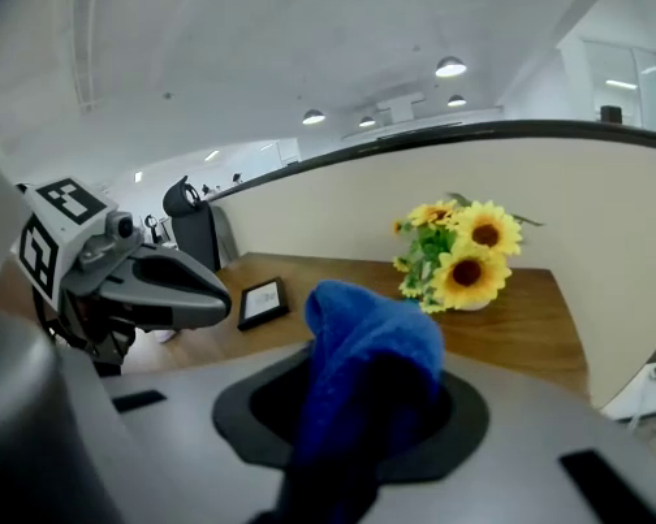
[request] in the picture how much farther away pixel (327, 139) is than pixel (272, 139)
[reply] Roughly 1.2 metres.
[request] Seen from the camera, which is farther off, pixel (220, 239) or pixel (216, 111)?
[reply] Looks like pixel (216, 111).
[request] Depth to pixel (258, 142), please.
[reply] The depth is 4.4 metres.
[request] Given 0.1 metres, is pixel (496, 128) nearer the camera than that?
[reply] no
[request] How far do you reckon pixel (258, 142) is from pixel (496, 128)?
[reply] About 5.5 metres, straight-line.
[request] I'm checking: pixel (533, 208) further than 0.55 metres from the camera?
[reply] no
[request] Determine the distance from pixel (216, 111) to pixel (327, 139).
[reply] That's roughly 3.7 metres.
